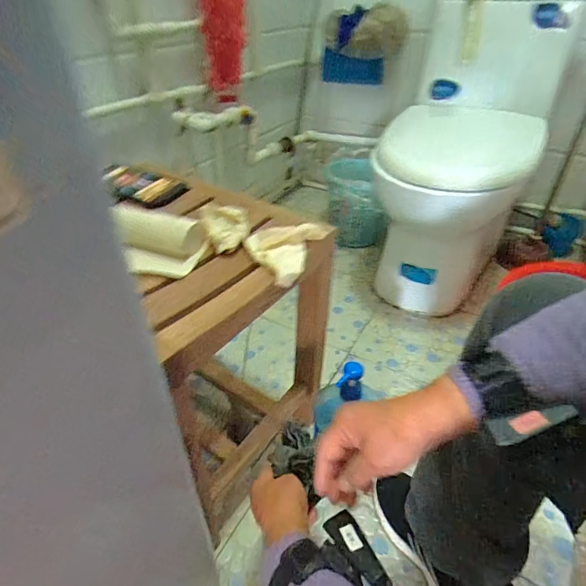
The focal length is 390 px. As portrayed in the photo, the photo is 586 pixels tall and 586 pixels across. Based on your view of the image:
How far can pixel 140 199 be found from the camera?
23.66 inches

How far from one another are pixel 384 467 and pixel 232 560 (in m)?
0.45

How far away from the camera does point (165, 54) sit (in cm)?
86.8

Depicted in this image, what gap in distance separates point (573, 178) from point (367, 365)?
0.89m

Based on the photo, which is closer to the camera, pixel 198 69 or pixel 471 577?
pixel 471 577

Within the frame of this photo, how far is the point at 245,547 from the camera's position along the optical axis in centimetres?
64.1

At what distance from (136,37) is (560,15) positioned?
95.8 centimetres

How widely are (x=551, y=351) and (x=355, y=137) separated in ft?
3.92

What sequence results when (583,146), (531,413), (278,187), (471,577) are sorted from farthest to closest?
(278,187) → (583,146) → (471,577) → (531,413)

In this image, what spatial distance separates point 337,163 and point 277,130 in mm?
355

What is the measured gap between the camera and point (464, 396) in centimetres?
33.0

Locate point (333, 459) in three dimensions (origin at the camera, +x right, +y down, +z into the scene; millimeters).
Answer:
(38, 157, 366)

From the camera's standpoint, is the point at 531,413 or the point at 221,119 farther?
the point at 221,119

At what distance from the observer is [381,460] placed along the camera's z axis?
12.86 inches

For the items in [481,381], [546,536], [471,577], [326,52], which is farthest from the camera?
[326,52]

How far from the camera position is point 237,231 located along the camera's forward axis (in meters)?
0.50

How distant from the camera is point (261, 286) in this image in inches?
17.34

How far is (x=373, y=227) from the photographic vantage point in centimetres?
124.7

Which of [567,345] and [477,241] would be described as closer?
[567,345]

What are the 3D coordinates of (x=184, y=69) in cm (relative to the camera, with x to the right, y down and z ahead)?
(-25.7, -52.7, 91.5)

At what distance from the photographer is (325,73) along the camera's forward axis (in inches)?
51.78

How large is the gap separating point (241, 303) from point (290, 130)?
4.034 feet

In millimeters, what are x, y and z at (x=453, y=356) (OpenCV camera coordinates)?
(388, 154, 937)
